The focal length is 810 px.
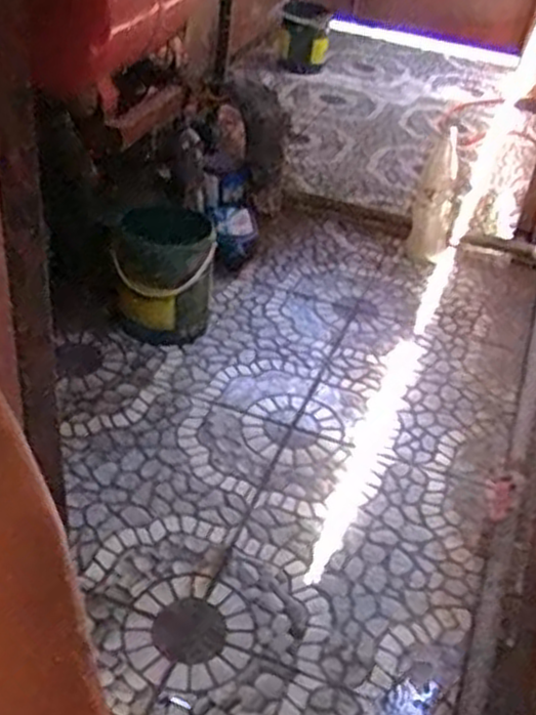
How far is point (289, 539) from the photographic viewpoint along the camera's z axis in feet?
3.694

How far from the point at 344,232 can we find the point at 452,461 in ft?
2.345

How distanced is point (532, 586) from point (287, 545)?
0.331 metres

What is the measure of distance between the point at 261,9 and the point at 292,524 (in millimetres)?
2058

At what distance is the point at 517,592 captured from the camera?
1.060 meters

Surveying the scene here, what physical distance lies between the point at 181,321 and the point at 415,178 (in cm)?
87.7

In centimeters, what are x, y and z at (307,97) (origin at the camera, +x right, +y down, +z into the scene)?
(12.3, -78.6, 246.4)

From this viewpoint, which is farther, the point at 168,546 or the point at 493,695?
the point at 168,546

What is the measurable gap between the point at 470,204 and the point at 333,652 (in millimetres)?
1368

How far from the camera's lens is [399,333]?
4.954ft

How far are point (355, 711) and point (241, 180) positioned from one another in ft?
3.818

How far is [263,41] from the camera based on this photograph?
8.686ft

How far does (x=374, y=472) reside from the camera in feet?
4.013

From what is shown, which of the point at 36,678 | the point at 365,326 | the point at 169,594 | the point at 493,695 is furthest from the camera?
the point at 365,326

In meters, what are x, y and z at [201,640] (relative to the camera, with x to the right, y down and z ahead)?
(-0.083, 0.354, 1.001)

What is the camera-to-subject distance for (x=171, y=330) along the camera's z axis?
1433 mm

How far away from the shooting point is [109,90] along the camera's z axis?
4.626 ft

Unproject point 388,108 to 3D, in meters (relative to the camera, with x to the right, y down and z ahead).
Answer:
(0.366, -0.750, 2.442)

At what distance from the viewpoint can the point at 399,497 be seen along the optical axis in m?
1.192

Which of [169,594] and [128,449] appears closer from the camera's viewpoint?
[169,594]

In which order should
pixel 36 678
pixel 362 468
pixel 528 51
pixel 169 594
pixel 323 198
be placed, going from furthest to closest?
pixel 528 51
pixel 323 198
pixel 362 468
pixel 169 594
pixel 36 678

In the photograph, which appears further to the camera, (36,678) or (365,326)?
(365,326)

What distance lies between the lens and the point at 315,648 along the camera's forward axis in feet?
3.261
